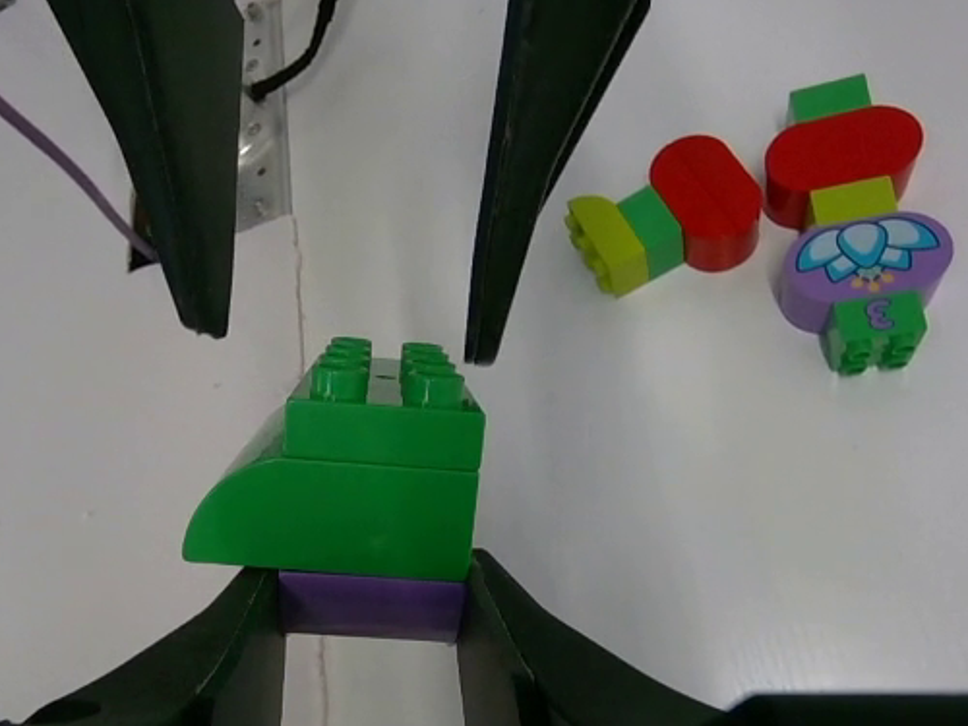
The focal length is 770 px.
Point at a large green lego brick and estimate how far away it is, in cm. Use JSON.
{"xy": [361, 409], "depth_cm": 11.9}
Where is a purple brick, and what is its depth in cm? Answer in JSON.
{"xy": [347, 606], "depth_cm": 13.0}
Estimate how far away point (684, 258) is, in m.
0.38
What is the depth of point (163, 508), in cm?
46.1
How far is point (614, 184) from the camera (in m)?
0.42
